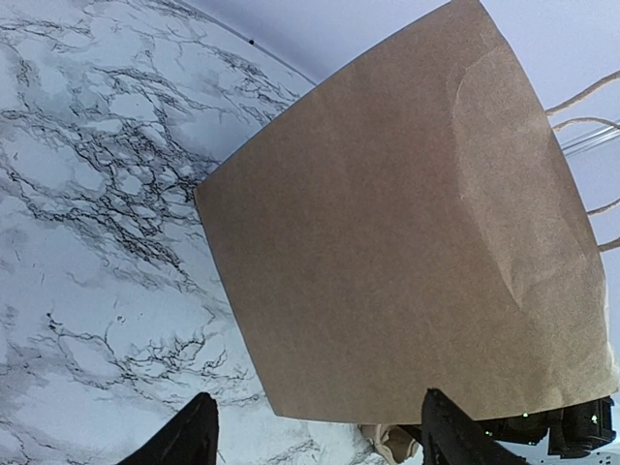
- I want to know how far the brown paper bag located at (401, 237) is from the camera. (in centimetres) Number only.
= 19.6
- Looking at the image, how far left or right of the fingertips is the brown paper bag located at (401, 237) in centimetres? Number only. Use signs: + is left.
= -5.1
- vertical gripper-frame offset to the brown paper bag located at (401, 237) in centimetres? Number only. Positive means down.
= -0.6
